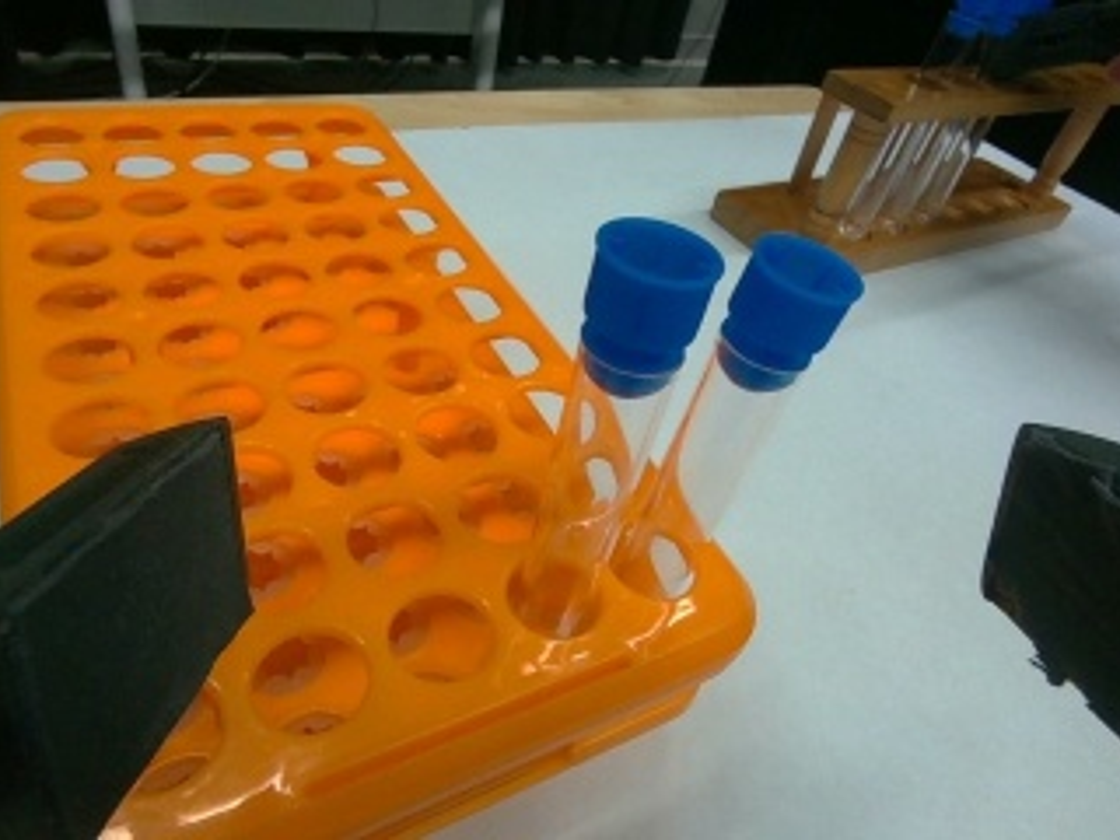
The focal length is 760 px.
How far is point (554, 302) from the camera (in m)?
0.302
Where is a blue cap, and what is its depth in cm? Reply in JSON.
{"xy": [796, 292], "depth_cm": 10.3}
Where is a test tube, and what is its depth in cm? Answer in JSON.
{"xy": [659, 267], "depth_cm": 9.2}
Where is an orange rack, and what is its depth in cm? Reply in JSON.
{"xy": [246, 274], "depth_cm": 19.9}
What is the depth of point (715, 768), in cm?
17.3
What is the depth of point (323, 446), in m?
0.159
